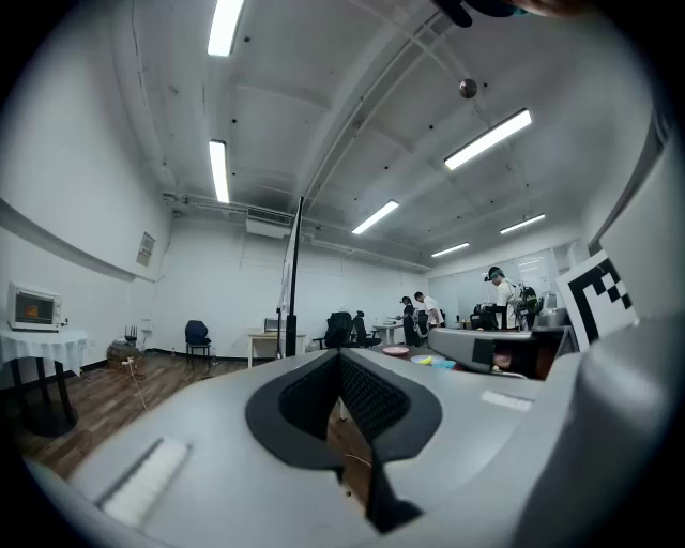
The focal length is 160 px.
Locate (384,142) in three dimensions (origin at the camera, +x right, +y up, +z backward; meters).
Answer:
(0.667, 1.972, -2.035)

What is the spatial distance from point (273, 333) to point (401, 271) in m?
4.514

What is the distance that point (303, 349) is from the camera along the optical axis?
2605mm

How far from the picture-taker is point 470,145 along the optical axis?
1109 millimetres

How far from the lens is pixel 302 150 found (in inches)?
81.98

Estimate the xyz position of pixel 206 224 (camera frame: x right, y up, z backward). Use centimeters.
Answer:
(-303.6, 107.5, -293.9)

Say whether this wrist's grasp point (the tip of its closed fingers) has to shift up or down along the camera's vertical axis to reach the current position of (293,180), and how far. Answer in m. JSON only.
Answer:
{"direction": "up", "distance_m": 1.734}

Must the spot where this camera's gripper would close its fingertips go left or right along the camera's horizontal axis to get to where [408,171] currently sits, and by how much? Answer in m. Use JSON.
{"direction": "right", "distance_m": 1.232}

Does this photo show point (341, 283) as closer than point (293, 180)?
No

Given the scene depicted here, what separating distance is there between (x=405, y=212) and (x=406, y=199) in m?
0.511

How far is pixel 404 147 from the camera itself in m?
2.073

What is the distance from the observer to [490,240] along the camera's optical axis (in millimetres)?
3942

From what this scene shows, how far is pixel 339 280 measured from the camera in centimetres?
421.3

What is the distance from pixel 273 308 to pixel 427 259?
18.305ft

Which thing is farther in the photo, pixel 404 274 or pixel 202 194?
pixel 404 274

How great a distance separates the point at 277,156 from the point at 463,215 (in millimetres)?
4700

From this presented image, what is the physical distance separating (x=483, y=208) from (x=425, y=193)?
75.72 inches

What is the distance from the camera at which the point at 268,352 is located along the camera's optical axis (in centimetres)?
304.7

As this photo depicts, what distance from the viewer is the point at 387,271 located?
5.121 meters

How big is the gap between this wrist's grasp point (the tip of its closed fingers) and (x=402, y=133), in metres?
2.841

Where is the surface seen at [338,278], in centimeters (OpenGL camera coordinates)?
(-6.0, -18.2, -420.6)

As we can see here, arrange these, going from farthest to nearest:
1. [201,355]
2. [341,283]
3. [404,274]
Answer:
[404,274] > [341,283] > [201,355]

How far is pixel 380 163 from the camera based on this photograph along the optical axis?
243.9 cm

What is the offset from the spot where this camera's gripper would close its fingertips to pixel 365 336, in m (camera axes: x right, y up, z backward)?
(0.597, -1.551, -3.699)

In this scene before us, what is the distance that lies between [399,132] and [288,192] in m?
2.212

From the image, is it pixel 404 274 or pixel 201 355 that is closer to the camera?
pixel 201 355

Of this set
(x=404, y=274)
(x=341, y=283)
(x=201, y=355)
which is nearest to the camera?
(x=201, y=355)
